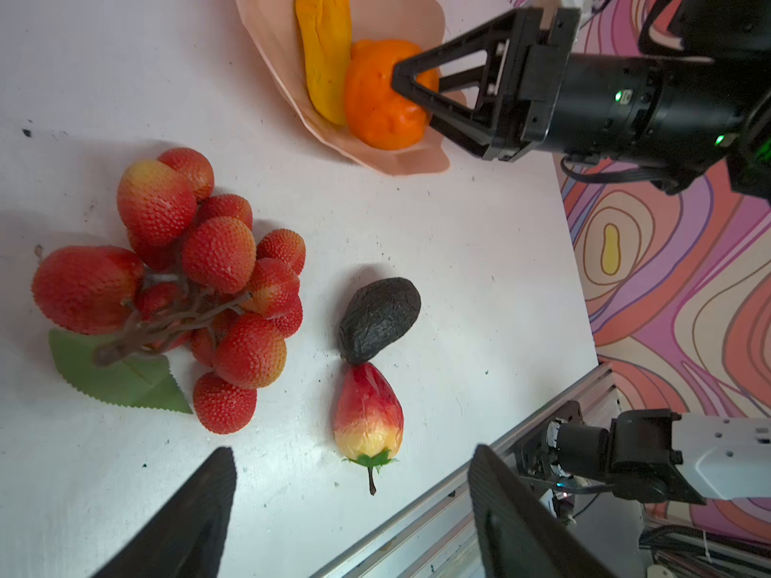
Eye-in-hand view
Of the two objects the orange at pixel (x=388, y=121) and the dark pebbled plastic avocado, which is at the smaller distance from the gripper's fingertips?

dark pebbled plastic avocado

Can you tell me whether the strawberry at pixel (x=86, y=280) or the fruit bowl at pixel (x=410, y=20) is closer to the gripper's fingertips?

strawberry

